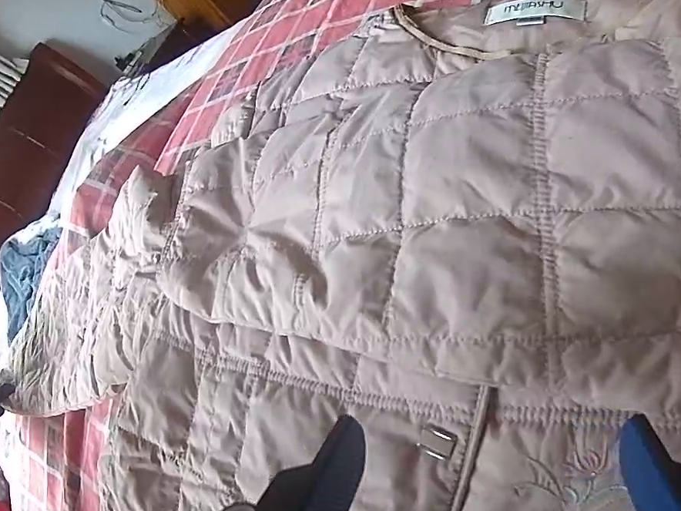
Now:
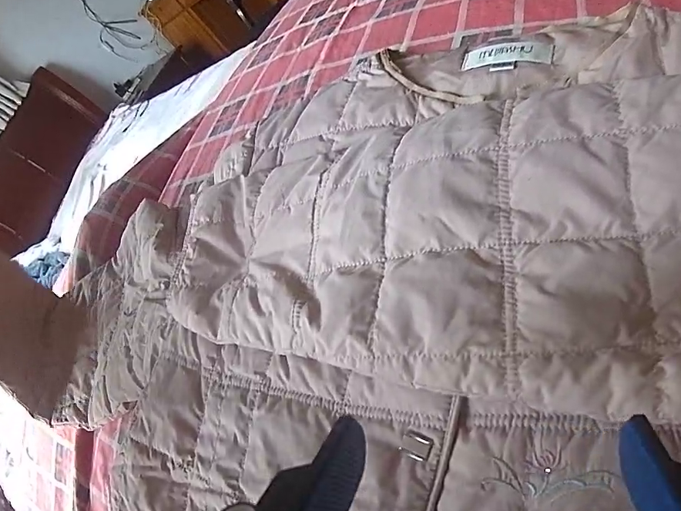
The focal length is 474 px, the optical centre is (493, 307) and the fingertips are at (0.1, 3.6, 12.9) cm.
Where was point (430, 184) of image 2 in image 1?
[455, 143]
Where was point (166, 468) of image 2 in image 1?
[156, 461]
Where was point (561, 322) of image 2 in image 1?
[610, 302]
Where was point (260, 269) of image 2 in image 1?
[258, 239]
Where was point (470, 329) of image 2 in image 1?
[503, 309]
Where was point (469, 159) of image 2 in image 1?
[500, 116]
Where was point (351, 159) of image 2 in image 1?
[362, 117]
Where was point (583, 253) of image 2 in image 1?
[633, 224]
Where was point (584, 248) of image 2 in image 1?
[633, 218]
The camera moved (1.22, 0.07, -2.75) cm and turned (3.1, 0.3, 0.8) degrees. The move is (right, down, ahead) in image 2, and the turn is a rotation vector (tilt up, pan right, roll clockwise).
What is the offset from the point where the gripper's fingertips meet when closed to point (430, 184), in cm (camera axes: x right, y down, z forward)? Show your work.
Match in image 1: (455, 143)
Lens distortion: small
With the camera's turn undone = (455, 143) rotated by (-3.1, -0.3, -0.8) degrees = (451, 172)
Parallax in x = 451 - 430 = 21 px
Pixels from centre = 451 - 493 = -42 px
Depth = (focal length × move right - pixels from centre × move ahead) / parallax = (474 × 1.22 - (-42) × (-2.75)) / 21 = (578.28 - 115.5) / 21 = 462.78 / 21 = 22.0 cm
Right of the camera ≈ -3.0 cm
Down from the camera ≈ -5.9 cm
Offset = (right, down, depth) - fingertips = (-3.0, -5.9, 22.0) - (0.1, 3.6, 12.9) = (-3.1, -9.5, 9.1) cm
Between the fingers? no
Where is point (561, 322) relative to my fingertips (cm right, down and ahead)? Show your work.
Match in image 1: (610, 302)
Lens distortion: small
With the camera's turn undone = (610, 302) rotated by (-3.1, -0.3, -0.8) degrees = (608, 326)
Parallax in x = 608 - 561 = 47 px
Pixels from centre = 608 - 493 = 115 px
Depth = (focal length × move right - pixels from centre × move ahead) / parallax = (474 × 1.22 - 115 × (-2.75)) / 47 = (578.28 - (-316.25)) / 47 = 894.53 / 47 = 19.0 cm
Right of the camera = (x - centre x) × depth / focal length = (561 - 493) × 19.0 / 474 = 2.7 cm
Down from the camera = (y - centre y) × depth / focal length = (322 - 307) × 19.0 / 474 = 0.6 cm
Offset = (right, down, depth) - fingertips = (2.7, 0.6, 19.0) - (0.1, 3.6, 12.9) = (2.6, -3.0, 6.1) cm
Between the fingers? no
